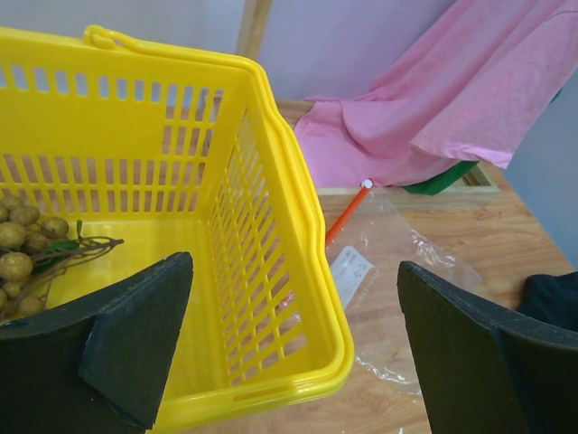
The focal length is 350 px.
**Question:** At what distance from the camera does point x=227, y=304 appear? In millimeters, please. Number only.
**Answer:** 403

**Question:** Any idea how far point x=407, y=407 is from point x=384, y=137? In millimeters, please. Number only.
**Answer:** 433

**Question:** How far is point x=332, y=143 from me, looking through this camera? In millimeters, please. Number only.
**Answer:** 698

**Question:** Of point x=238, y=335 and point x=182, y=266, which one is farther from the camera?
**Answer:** point x=238, y=335

